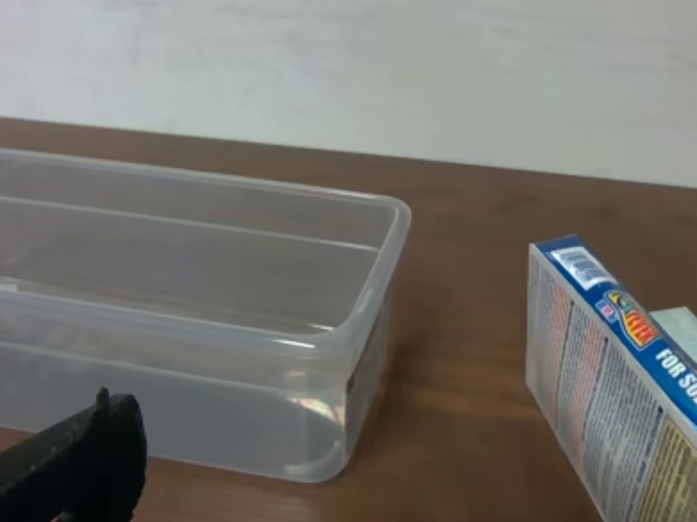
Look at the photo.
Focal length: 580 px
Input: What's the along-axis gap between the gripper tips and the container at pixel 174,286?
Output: Approximately 25.4 centimetres
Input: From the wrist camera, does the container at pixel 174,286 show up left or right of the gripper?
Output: Left
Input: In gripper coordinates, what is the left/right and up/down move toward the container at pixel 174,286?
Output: Left by 16.7 centimetres, then down by 11.6 centimetres
